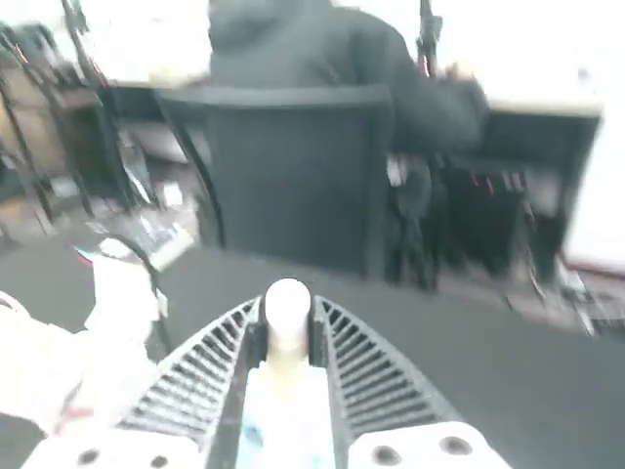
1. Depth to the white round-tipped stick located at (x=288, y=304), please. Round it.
roughly 12 cm
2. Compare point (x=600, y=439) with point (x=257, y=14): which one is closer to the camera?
point (x=600, y=439)
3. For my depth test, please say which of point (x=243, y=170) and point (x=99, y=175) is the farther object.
point (x=99, y=175)
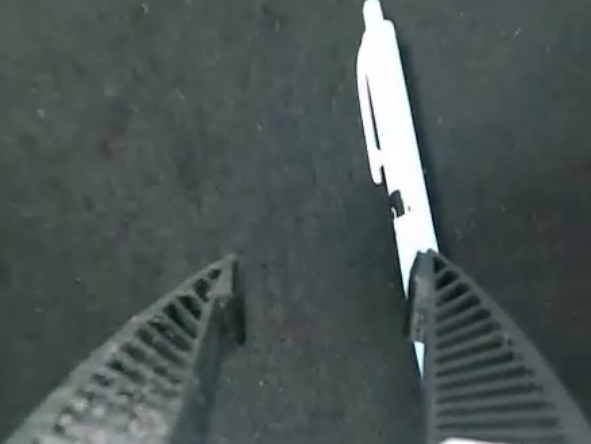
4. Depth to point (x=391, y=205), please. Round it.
roughly 18 cm
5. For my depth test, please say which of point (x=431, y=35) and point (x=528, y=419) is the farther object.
point (x=431, y=35)
